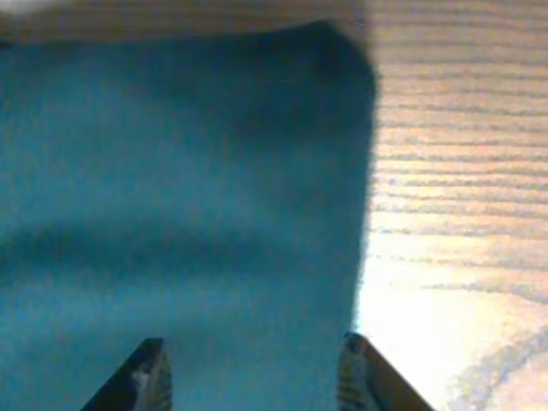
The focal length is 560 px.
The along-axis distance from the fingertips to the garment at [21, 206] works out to 9.6 centimetres.
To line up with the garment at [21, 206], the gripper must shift left.
